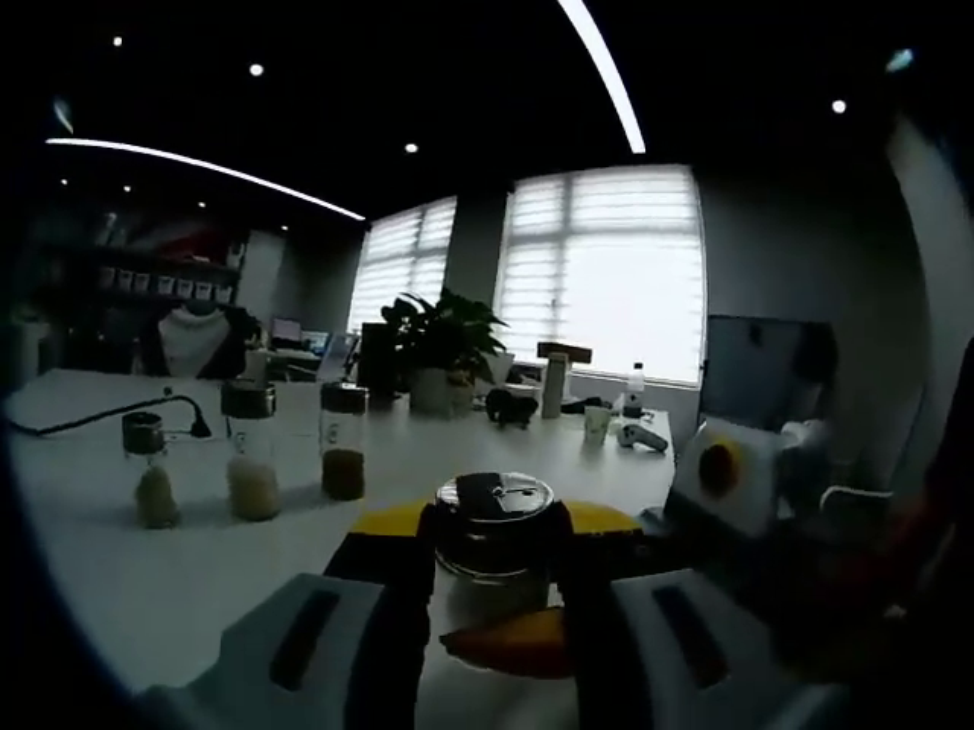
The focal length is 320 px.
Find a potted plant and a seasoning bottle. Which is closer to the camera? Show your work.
Potted plant: pixel (445, 338), depth: about 91.0 cm
Seasoning bottle: pixel (343, 402), depth: about 29.0 cm
Comparison: 29.0 < 91.0
Closer to the camera: seasoning bottle
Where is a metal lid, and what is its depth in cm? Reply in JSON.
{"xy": [245, 399], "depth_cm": 19.7}
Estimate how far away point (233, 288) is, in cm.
336.1
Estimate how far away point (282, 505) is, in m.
0.24
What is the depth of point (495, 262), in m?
2.77
